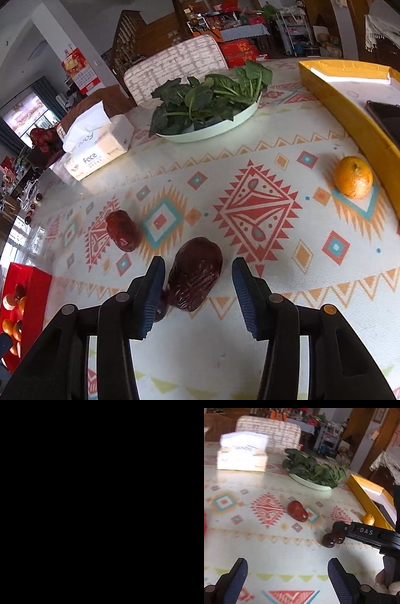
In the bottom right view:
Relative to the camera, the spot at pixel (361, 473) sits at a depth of 2.8 m.
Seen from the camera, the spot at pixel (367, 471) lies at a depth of 2.6 m.
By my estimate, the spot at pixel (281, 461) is 0.5 m from the camera.
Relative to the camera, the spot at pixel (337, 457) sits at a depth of 3.5 m.
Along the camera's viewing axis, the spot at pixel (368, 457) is 2.6 m out.
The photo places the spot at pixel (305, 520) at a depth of 0.3 m.
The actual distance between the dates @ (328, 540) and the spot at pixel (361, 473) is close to 2.9 m.
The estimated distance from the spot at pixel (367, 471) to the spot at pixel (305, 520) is 2.8 m.
